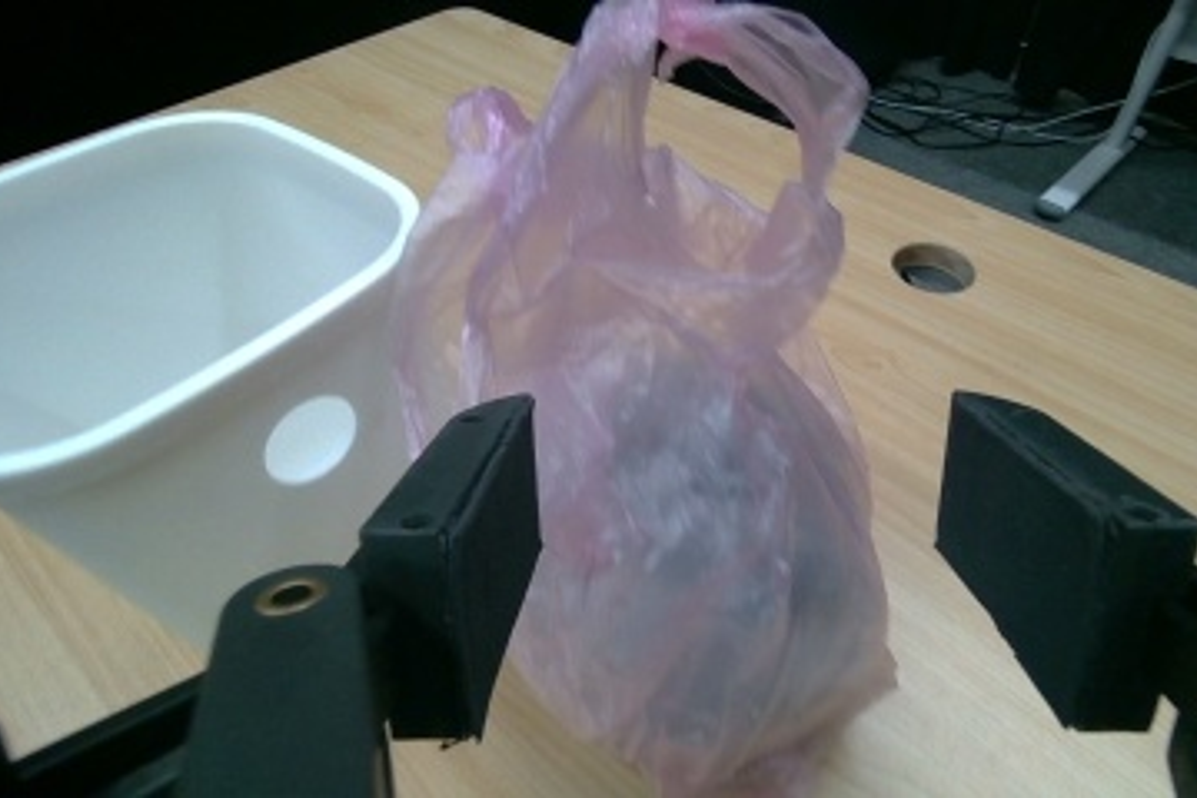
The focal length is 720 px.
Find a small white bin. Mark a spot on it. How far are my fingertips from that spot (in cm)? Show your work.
Where the fingertips would meet: at (737, 454), depth ≈ 11.2 cm
Small white bin: at (194, 447), depth ≈ 15.9 cm
Forward = object depth - fingertip depth = 15.9 - 11.2 = 4.7 cm
Right of the fingertips ≈ -11.7 cm
Down from the fingertips ≈ 0.2 cm
Distance = sqrt(forward^2 + right^2 + down^2) = sqrt(4.7^2 + (-11.7)^2 + 0.2^2) = 12.6 cm
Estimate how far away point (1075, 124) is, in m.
1.836
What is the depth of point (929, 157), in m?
1.732
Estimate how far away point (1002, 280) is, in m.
0.427
